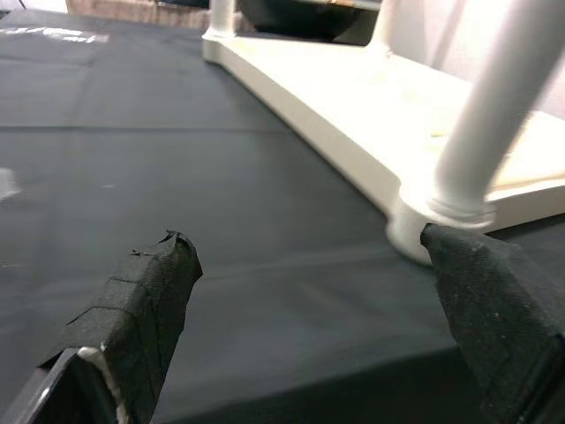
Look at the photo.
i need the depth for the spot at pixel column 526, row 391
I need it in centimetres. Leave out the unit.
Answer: 6.5
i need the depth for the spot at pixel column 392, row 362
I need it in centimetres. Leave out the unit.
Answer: 16.7
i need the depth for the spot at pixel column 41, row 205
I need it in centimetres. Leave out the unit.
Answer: 22.0
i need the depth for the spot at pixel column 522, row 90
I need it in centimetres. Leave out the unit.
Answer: 19.1
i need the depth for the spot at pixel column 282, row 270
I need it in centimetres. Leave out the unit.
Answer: 20.9
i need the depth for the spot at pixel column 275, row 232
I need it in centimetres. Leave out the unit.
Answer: 24.0
